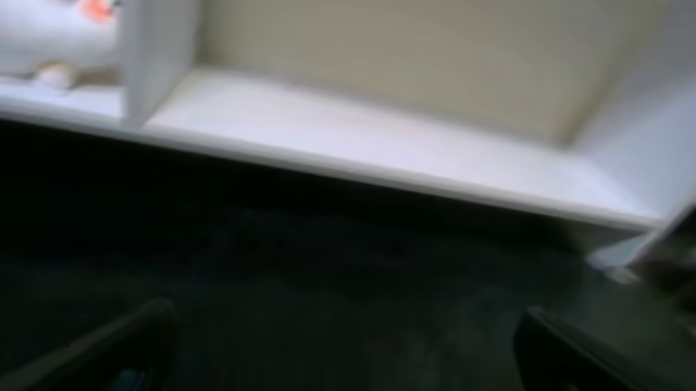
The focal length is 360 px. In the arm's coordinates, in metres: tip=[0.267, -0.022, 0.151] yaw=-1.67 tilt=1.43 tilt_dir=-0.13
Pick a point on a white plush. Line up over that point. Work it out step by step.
White plush: pixel (59, 42)
Going straight down, the gripper lands: below the image
Offset right in the image ~ -0.208 m
Offset up in the image ~ 0.201 m
Image right, in the arm's axes = (cos(yaw), sin(yaw)) = (cos(-1.67), sin(-1.67)) = (-0.099, -0.995)
Image up, in the arm's axes = (-sin(yaw), cos(yaw)) = (0.995, -0.099)
Move = offset right * image right + offset up * image up = -0.208 * (-0.099, -0.995) + 0.201 * (0.995, -0.099) = (0.221, 0.187) m
Goal = tip + move = (0.267, -0.022) + (0.221, 0.187) = (0.488, 0.165) m
Length of the move = sqrt(0.221**2 + 0.187**2) = 0.289 m
Lined up before moving (within 0.02 m)? 0.289 >= 0.02, so no
